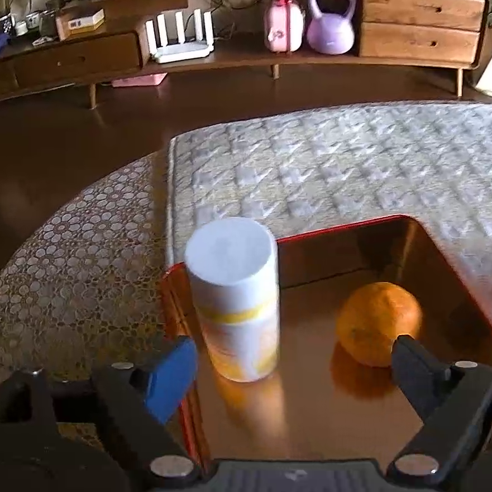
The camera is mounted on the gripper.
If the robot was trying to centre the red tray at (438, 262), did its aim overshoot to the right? no
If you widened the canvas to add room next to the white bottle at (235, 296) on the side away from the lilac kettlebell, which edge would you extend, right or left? left
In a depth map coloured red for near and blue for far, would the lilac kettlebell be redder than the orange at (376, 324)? no
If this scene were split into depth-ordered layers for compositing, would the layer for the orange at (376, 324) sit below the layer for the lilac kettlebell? no
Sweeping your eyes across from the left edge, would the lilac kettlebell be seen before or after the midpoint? after
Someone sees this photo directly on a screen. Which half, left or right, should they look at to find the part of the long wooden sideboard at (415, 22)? right
